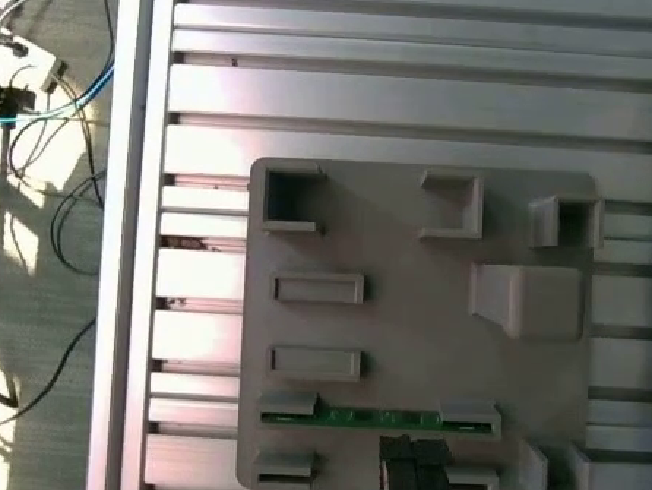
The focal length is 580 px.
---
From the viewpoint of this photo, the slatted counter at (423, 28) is 0.367 metres away.
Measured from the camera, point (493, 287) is 0.277 metres away.
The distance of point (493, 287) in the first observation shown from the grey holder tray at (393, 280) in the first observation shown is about 0.090 metres.
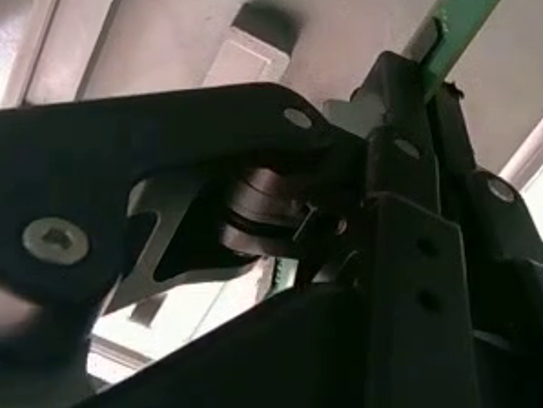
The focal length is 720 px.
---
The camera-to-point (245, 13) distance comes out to 0.194 metres.
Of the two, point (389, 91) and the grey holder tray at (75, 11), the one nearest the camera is point (389, 91).
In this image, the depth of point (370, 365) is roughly 0.073 metres.
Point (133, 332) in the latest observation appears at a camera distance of 0.284 metres.
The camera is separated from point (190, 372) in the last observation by 0.074 metres.
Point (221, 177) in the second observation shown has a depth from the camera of 0.107 metres.
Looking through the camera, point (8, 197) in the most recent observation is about 0.081 metres away.
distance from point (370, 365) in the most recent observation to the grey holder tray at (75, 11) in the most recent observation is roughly 0.150 metres
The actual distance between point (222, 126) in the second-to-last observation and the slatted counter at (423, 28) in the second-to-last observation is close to 0.143 metres.
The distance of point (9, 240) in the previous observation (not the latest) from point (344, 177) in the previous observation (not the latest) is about 1.128 metres.
